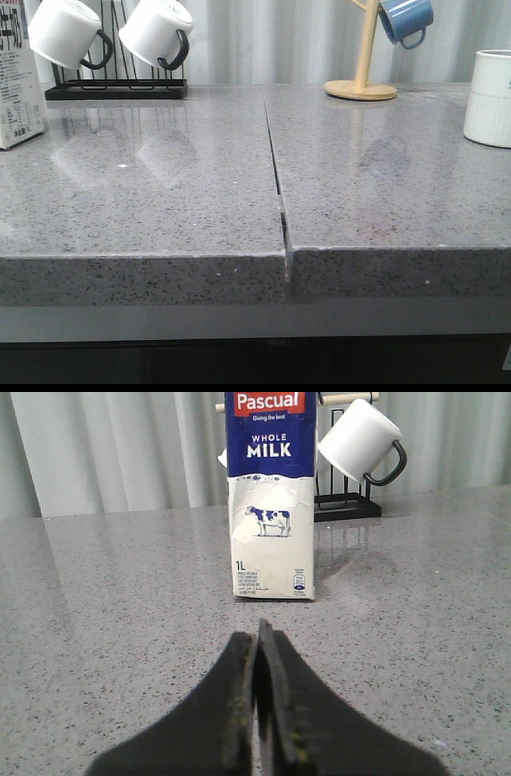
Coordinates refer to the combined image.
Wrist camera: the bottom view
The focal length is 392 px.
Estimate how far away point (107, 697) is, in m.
0.253
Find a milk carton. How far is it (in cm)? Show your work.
Position in the image: (272, 497)
Edge pixels: (228, 494), (314, 496)
Size in pixels = sqrt((314 - 228)^2 + (496 - 494)^2) = 86 px
Physical size ≈ 7.1 cm
Distance from the camera = focal length * physical size / size in pixels = 392 * 7.1 / 86 = 32.4 cm
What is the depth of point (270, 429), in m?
0.309
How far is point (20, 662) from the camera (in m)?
0.299
